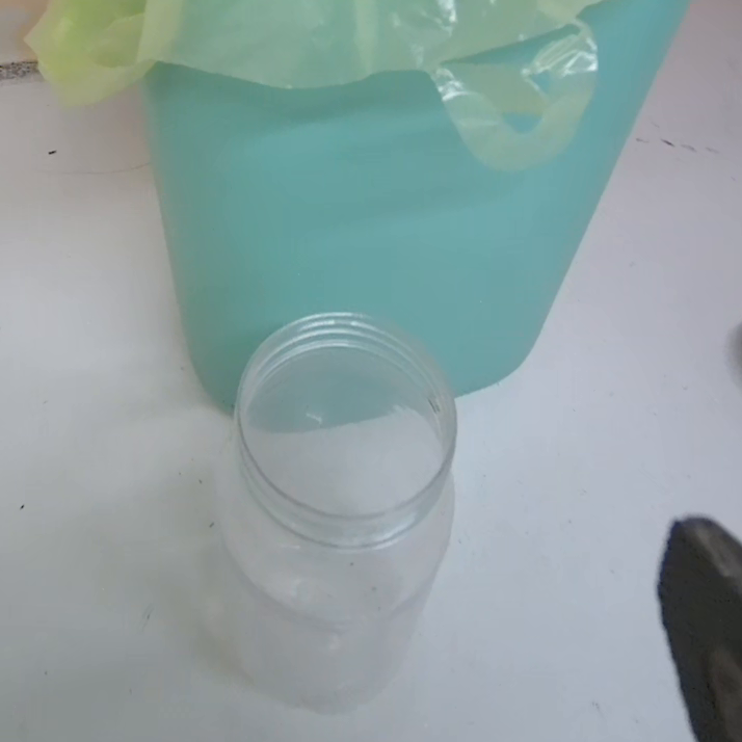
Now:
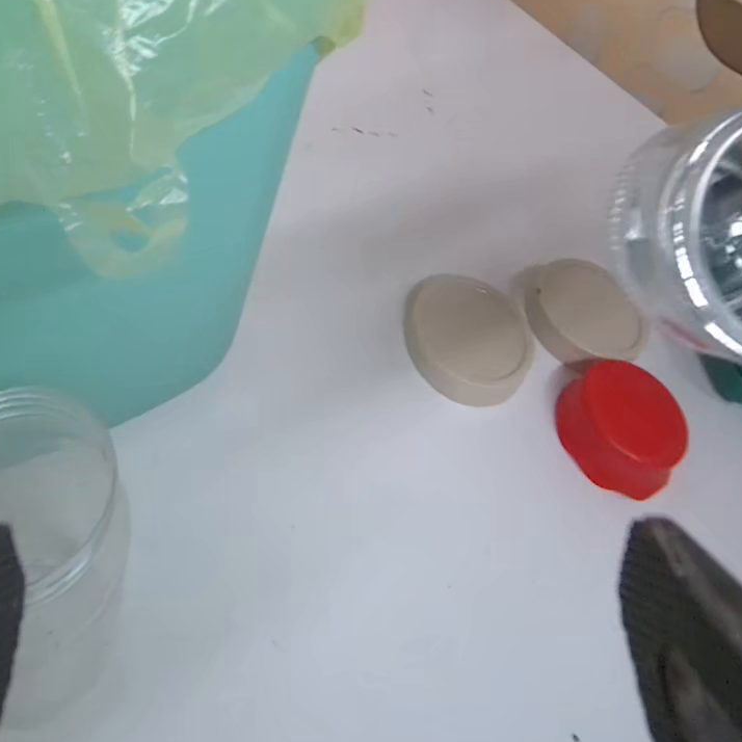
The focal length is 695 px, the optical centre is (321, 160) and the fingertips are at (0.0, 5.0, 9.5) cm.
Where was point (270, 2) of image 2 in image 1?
out of view
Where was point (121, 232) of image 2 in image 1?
[507, 109]
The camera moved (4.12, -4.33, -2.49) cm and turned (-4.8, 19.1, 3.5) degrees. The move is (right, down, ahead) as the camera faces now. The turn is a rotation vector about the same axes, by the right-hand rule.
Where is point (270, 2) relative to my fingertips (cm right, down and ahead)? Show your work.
Match in image 1: out of view, so can't triangulate
Depth by eye ≈ 20.7 cm
Right of the camera ≈ -1.5 cm
Down from the camera ≈ -4.4 cm
Offset = (right, down, depth) − fingertips = (-1.5, -4.4, 20.7) − (0.0, 5.0, 9.5) = (-1.5, -9.4, 11.2) cm
Between the fingers? no
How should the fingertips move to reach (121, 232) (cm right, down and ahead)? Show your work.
Match in image 1: (507, 109)
Lens distortion: small
Corrected for the turn = (507, 109) rotated by (4.8, -19.1, -3.5) degrees = (266, 48)
Disparity in y = 48 − 232 = -184 px
Pixels from centre = 48 − 160 = -112 px
Depth = (focal length × move down − pixels from centre × move ahead) ÷ disparity = (695 × (-4.33) − (-112) × (-2.49)) ÷ (-184) = (-3009.35 − 278.88) ÷ (-184) = -3288.23 ÷ (-184) = 17.9 cm
Right of the camera ≈ -5.2 cm
Down from the camera ≈ 1.7 cm
Offset = (right, down, depth) − fingertips = (-5.2, 1.7, 17.9) − (0.0, 5.0, 9.5) = (-5.2, -3.3, 8.4) cm
Between the fingers? no
